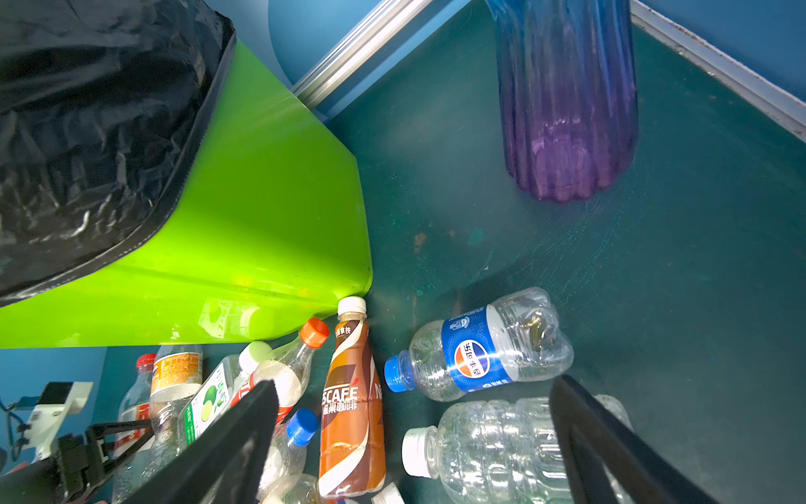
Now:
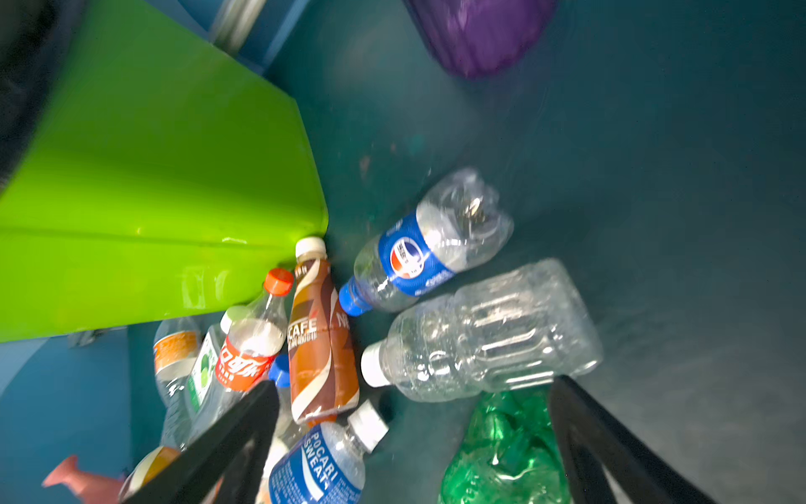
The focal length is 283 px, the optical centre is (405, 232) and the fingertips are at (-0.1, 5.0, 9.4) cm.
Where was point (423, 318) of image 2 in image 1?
[482, 422]
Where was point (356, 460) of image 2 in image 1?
out of view
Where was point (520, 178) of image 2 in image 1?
[576, 303]
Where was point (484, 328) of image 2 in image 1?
[549, 454]
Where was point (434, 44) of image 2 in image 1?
[517, 162]
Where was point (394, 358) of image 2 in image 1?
[441, 453]
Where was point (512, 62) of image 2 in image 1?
[582, 199]
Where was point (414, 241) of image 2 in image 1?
[483, 346]
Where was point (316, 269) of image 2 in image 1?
[359, 331]
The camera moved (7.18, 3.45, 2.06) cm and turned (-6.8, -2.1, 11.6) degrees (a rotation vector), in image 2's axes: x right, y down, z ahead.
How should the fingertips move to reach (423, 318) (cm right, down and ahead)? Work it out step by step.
In image 1: (482, 422)
Lens distortion: small
With the camera's turn undone = (482, 422) rotated by (6.8, 2.1, -11.6) degrees = (519, 360)
Parallax in x = 519 - 423 = 96 px
Pixels from centre = 519 - 405 = 114 px
Depth = (focal length * move right - pixels from centre * move ahead) / parallax = (283 * 7.18 - 114 * 2.06) / 96 = (2031.94 - 234.84) / 96 = 1797.1 / 96 = 18.7 cm
Right of the camera: about 1.2 cm
Down from the camera: about 5.3 cm
From the fingertips = (right, down, depth) - fingertips = (1.2, 5.3, 18.7) - (-0.1, 5.0, 9.4) = (1.3, 0.3, 9.3) cm
Between the fingers? no
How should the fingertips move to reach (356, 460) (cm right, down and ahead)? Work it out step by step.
In image 1: out of view, so can't triangulate
Depth by eye: about 22.6 cm
Right of the camera: about -3.9 cm
Down from the camera: about 17.1 cm
From the fingertips = (right, down, depth) - fingertips = (-3.9, 17.1, 22.6) - (-0.1, 5.0, 9.4) = (-3.8, 12.1, 13.2) cm
Between the fingers? no
